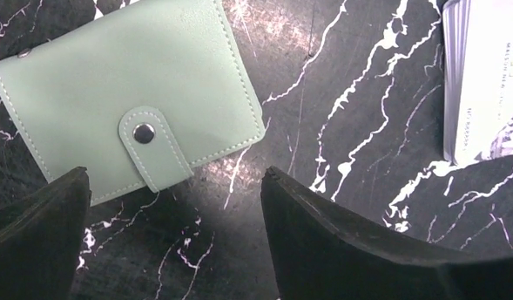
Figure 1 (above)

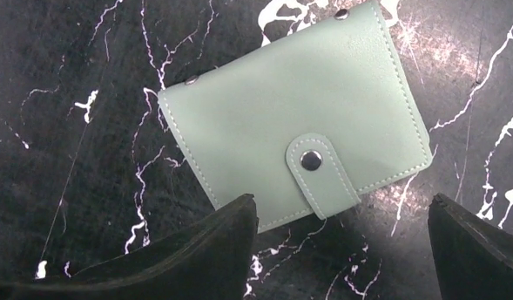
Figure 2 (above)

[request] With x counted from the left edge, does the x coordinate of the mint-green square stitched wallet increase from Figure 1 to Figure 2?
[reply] Yes
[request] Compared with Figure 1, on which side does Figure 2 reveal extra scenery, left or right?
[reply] Left
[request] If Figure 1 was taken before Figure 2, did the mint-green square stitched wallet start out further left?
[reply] Yes
